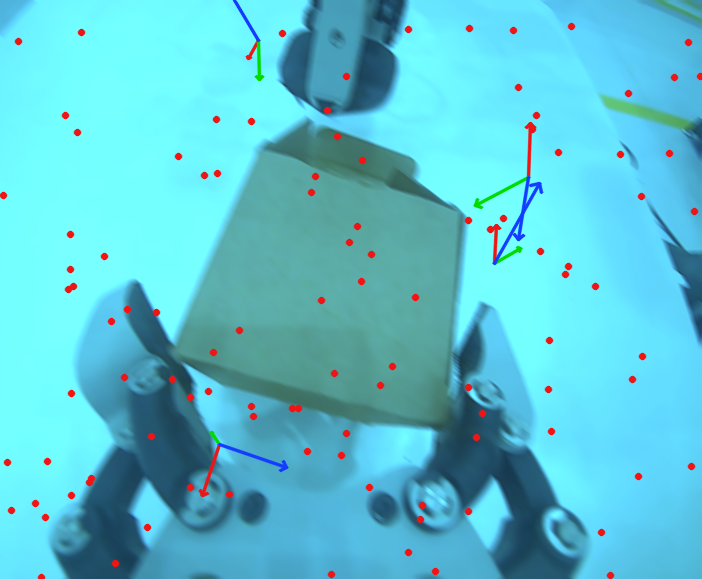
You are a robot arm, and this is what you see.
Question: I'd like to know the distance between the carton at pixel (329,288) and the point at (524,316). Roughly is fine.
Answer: 17 cm

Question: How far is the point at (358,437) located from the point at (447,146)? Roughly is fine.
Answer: 23 cm

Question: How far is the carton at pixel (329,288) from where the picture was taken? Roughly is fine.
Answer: 10 cm

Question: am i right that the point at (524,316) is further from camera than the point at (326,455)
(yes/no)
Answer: Yes

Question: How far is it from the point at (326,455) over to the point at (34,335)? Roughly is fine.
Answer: 16 cm

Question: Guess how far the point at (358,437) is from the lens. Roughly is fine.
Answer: 16 cm

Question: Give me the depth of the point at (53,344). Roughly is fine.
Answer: 14 cm

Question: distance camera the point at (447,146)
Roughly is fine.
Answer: 26 cm

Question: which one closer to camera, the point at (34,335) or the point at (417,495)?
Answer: The point at (417,495)

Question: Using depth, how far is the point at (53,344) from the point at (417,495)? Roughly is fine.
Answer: 18 cm

